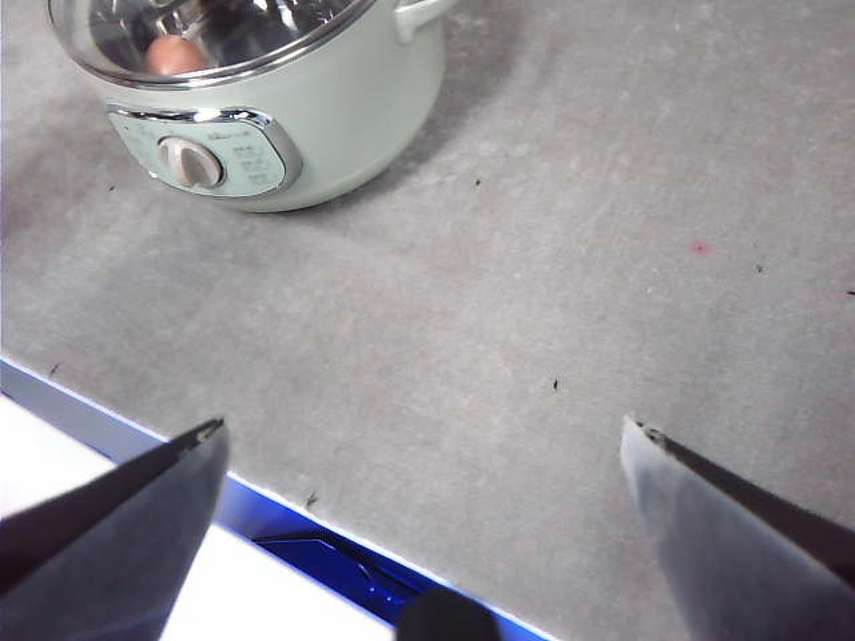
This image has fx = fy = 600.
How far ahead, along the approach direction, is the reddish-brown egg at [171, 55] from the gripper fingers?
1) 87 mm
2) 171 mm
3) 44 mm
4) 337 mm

4

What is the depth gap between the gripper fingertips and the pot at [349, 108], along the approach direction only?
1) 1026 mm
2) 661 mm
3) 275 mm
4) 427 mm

3

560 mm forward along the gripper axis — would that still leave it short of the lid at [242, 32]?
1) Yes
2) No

2

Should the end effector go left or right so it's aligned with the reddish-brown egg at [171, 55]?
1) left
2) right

1

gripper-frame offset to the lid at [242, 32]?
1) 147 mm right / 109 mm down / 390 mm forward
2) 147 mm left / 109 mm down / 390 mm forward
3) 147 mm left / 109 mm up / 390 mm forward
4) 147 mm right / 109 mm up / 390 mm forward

3

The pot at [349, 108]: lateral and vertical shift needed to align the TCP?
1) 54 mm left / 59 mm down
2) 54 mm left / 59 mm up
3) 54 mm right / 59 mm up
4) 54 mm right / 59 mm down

2

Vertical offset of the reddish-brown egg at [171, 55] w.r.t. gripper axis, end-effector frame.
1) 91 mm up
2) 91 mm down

1

